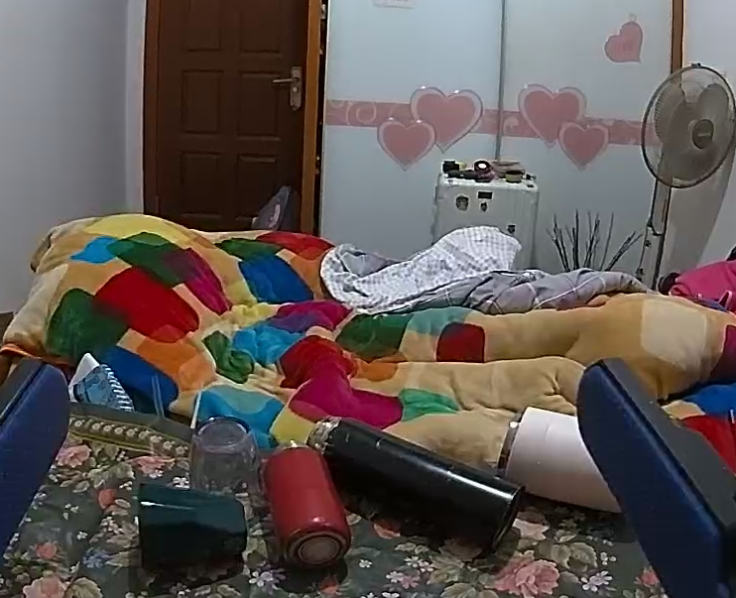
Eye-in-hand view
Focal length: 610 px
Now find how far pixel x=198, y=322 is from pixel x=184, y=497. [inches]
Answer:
22.6 in
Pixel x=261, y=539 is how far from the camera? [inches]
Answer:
20.2 in
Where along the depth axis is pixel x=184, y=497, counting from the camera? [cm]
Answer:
46.3 cm
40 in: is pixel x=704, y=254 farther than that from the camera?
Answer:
Yes
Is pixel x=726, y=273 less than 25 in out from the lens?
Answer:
No
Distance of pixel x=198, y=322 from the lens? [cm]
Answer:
100.7 cm
